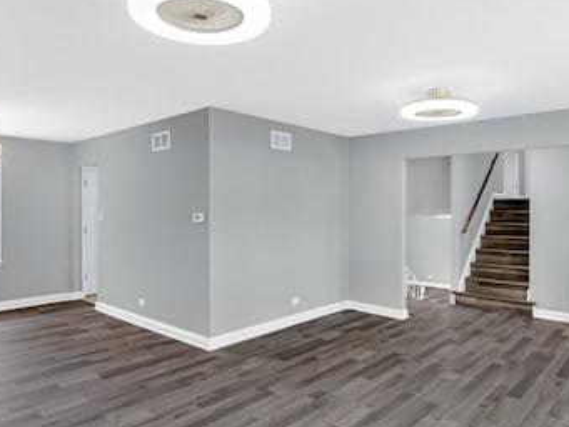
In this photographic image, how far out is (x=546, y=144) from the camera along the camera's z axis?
4729mm

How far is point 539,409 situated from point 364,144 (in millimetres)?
3848

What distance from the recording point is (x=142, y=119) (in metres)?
5.06

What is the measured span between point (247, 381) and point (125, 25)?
2840 millimetres

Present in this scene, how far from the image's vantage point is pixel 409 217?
873 cm

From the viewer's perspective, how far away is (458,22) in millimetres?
2455

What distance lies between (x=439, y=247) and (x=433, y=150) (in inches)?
132

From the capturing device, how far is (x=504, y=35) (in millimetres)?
2647

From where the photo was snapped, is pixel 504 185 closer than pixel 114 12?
No

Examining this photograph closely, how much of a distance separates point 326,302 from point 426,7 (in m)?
4.44

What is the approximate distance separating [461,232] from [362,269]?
2.17 meters

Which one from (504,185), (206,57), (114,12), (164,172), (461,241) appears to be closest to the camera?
(114,12)

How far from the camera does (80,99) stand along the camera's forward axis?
4.11m

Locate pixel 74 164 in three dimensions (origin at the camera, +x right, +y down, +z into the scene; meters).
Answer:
(-3.33, -0.78, 6.88)

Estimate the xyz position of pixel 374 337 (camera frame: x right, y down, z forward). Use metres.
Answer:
(1.00, 1.39, 5.06)

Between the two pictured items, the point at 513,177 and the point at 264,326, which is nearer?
the point at 264,326

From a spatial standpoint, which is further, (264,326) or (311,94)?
(264,326)

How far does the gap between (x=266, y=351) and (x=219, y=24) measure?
339cm

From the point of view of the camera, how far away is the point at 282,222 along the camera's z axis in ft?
17.7

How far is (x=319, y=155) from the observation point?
595cm

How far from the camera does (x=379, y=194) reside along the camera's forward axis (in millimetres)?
6114

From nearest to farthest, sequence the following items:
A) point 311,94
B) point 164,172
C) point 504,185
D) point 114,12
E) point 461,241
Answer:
1. point 114,12
2. point 311,94
3. point 164,172
4. point 461,241
5. point 504,185

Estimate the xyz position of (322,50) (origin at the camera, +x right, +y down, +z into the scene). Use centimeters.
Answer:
(25, -107, 290)
